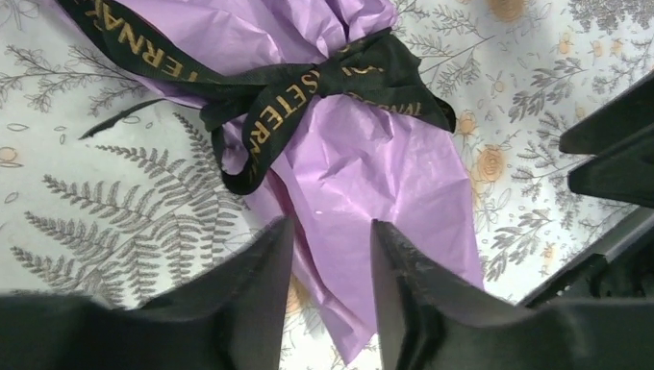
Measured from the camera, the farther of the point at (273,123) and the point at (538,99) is the point at (538,99).
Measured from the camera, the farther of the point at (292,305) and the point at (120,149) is the point at (292,305).
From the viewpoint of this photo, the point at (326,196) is two hundred forty-five millimetres away.
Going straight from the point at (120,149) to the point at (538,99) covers three hundred twenty-one millimetres.
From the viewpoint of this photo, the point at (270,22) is two hundred thirteen millimetres away.
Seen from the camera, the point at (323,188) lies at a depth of two hundred forty-four millimetres.
